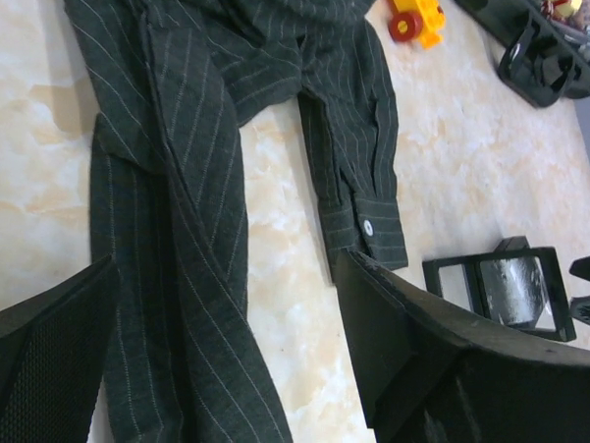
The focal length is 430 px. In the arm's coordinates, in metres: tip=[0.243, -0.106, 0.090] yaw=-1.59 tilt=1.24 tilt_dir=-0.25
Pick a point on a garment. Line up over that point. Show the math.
Garment: pixel (276, 44)
Where the gripper would land: (171, 278)
Gap right in the image ~ 0.061 m
Gap up in the image ~ 0.146 m
Image right, in the arm's axes = (cos(yaw), sin(yaw)) = (cos(-1.59), sin(-1.59)) = (-0.019, -1.000)
Image up, in the arm's axes = (-sin(yaw), cos(yaw)) = (1.000, -0.019)
Move = gap right * image right + gap up * image up = 0.061 * (-0.019, -1.000) + 0.146 * (1.000, -0.019) = (0.145, -0.064) m
New position = tip + move = (0.243, -0.106) + (0.145, -0.064) = (0.388, -0.170) m
Length of the move = sqrt(0.145**2 + (-0.064)**2) = 0.158 m
Lined up already (within 0.02 m)? 0.158 >= 0.02, so no
